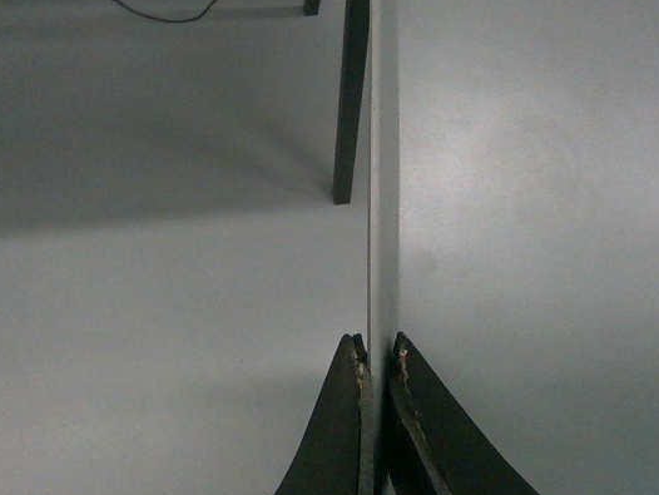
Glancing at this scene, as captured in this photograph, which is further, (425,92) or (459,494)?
(425,92)

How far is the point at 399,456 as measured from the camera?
84 millimetres

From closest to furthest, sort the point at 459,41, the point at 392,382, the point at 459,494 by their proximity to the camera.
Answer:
1. the point at 459,494
2. the point at 392,382
3. the point at 459,41

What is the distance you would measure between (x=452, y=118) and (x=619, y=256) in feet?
0.162

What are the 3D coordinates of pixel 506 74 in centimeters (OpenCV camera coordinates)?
(4.3, -4.2, 12.2)

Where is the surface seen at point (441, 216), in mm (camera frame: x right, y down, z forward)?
(26, -7, 116)

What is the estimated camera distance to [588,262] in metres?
0.114

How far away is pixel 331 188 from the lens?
3.573 feet

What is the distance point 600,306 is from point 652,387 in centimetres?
2.0

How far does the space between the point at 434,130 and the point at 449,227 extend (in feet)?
0.078

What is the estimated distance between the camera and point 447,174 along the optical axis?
0.118 m

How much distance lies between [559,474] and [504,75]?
8.9 cm

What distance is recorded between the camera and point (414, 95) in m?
0.124

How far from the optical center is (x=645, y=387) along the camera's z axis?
4.31 inches

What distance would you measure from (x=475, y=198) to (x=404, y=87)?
0.033m

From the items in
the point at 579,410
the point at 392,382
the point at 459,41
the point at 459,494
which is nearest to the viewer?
the point at 459,494

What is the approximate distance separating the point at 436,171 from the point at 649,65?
6.5 centimetres

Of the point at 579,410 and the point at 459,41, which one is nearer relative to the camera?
the point at 579,410

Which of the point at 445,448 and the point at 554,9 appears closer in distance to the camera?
the point at 445,448

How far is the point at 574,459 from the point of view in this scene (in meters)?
0.104

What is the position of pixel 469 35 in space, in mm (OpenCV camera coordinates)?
(35, -54, 128)

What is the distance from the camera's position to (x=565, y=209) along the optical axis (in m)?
0.118

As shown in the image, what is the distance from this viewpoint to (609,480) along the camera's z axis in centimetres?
10.2
